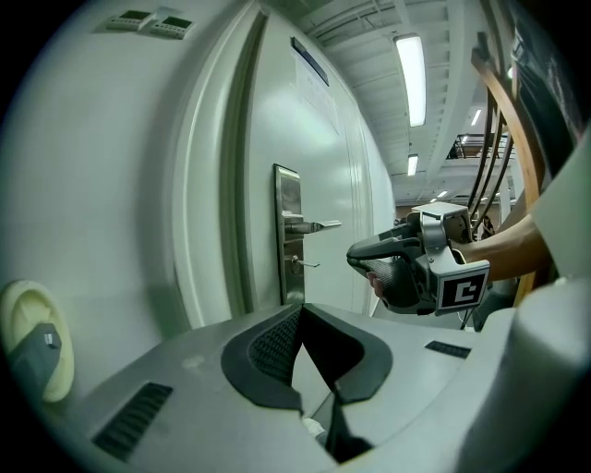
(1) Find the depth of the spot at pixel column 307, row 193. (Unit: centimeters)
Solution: 33.9 centimeters
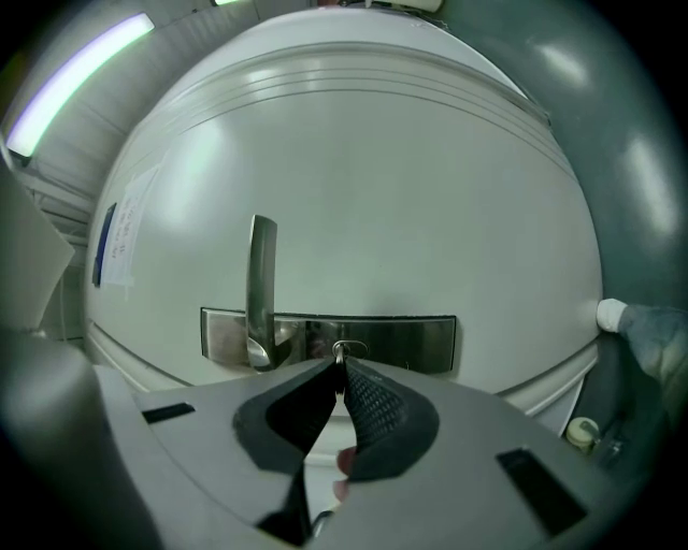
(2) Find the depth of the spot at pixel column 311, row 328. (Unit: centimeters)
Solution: 16.4 centimeters
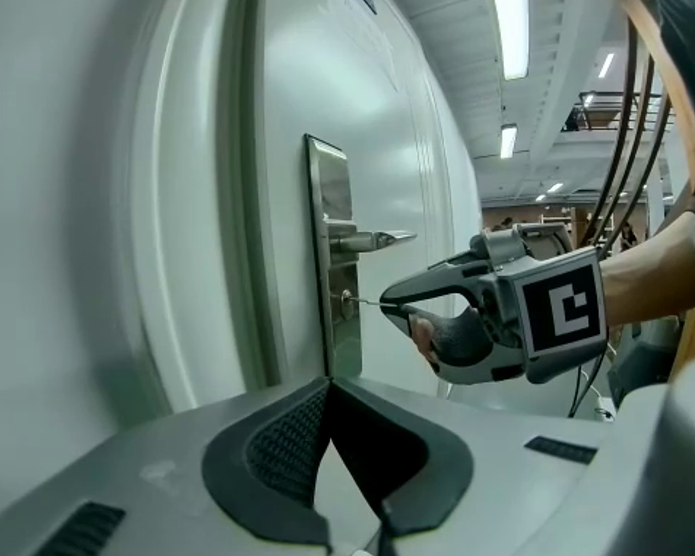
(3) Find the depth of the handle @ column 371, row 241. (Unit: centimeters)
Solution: 23.4 centimeters
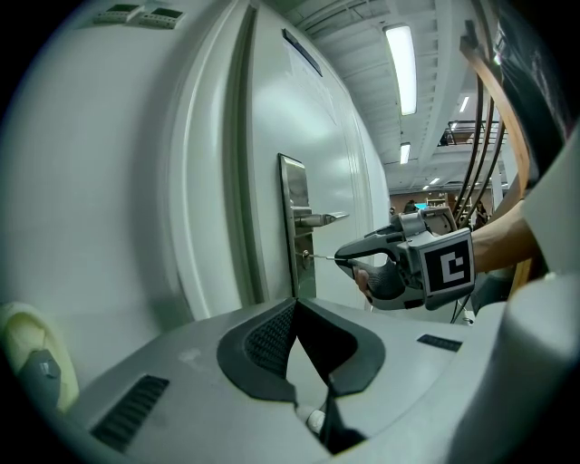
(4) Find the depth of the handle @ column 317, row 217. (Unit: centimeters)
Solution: 23.3 centimeters
